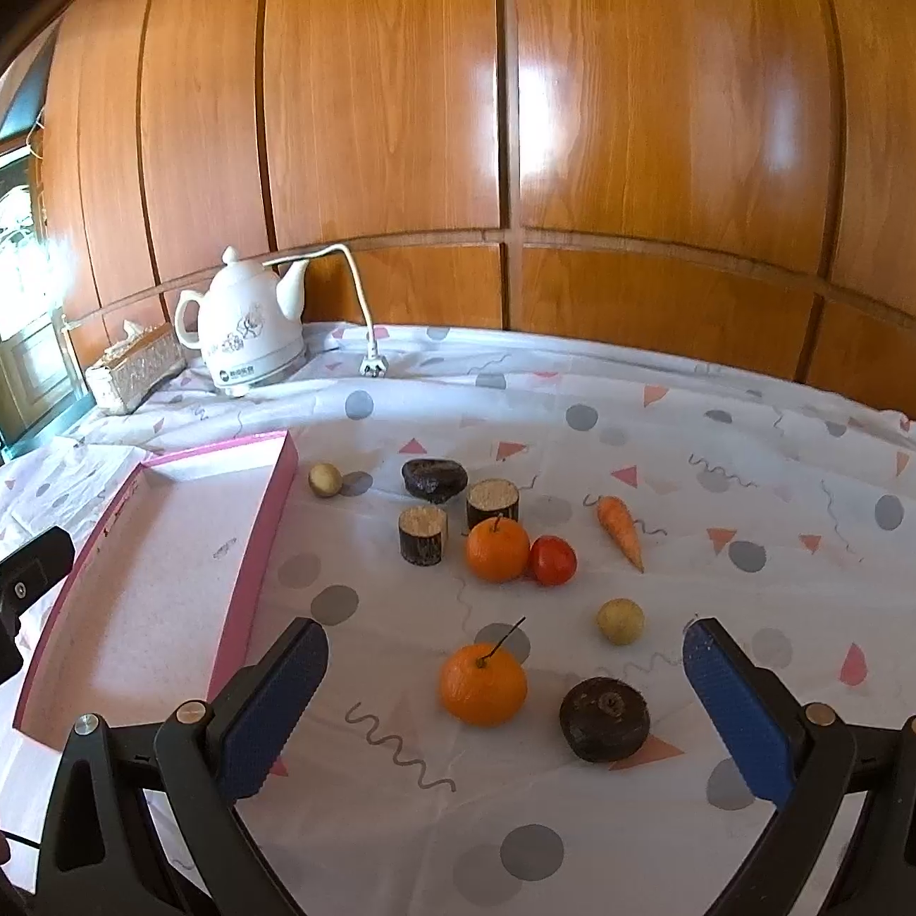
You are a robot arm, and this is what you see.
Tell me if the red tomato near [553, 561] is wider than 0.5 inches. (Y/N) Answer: Y
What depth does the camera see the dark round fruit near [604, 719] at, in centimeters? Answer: approx. 17.2 centimeters
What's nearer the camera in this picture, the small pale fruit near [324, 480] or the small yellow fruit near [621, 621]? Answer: the small yellow fruit
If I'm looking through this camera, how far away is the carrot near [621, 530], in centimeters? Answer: approx. 28.5 centimeters
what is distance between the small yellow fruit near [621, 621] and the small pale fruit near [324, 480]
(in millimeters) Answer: approx. 234 millimeters
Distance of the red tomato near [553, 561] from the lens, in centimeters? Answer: approx. 25.2 centimeters
